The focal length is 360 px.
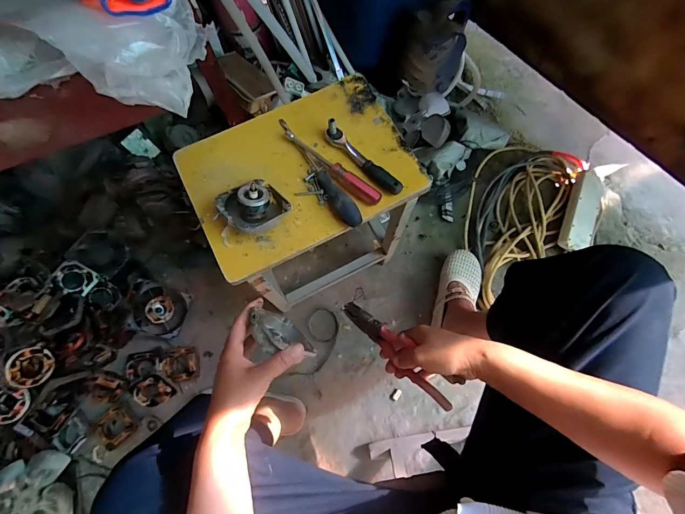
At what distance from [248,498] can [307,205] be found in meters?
0.37

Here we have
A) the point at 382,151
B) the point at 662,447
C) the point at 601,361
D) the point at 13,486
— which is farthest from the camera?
the point at 13,486

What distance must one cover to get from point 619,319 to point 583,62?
73.6cm

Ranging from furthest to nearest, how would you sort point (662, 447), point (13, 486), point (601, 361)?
1. point (13, 486)
2. point (601, 361)
3. point (662, 447)

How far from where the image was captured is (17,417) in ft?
2.39

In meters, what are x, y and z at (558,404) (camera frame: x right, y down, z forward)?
(0.221, 0.151, 0.367)

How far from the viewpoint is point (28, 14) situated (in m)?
0.28

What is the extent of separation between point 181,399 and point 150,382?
0.09 m

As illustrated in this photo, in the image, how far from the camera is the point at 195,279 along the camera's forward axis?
3.196ft

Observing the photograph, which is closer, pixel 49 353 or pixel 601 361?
pixel 601 361

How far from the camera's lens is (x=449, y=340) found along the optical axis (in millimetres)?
427

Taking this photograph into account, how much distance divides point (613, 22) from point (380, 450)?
102.7cm

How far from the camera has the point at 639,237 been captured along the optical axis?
977mm

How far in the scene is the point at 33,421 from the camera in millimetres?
747

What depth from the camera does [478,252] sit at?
0.91 meters

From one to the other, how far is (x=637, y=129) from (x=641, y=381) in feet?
2.37

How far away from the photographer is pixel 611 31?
0.75 m

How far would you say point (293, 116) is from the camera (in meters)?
0.57

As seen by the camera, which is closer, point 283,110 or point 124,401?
point 283,110

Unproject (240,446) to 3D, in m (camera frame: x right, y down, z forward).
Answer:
(-0.113, 0.209, 0.395)

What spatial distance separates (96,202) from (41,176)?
168 millimetres

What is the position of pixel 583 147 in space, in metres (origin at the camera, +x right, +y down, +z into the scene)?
(0.735, -0.335, 1.093)

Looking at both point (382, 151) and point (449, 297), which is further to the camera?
point (449, 297)
